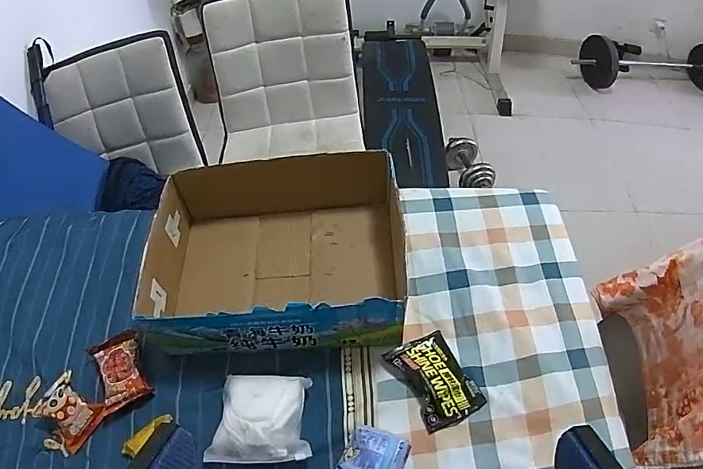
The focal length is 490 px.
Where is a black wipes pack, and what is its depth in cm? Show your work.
Position in the image: (435, 380)
Opposite edges: (410, 342), (462, 422)
Size in the image = sqrt((462 - 410)**2 + (422 - 342)**2) = 95 px
Actual size ~ 11.9 cm
Distance from the camera = focal length * actual size / size in the image = 490 * 11.9 / 95 = 61.4 cm
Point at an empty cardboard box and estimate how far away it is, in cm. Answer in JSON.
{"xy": [281, 248], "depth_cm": 71.8}
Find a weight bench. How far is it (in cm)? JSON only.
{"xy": [400, 104], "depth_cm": 178.1}
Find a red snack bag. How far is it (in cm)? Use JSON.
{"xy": [120, 369], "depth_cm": 59.5}
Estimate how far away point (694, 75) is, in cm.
222.5
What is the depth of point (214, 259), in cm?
71.3
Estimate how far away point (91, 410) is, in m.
0.569
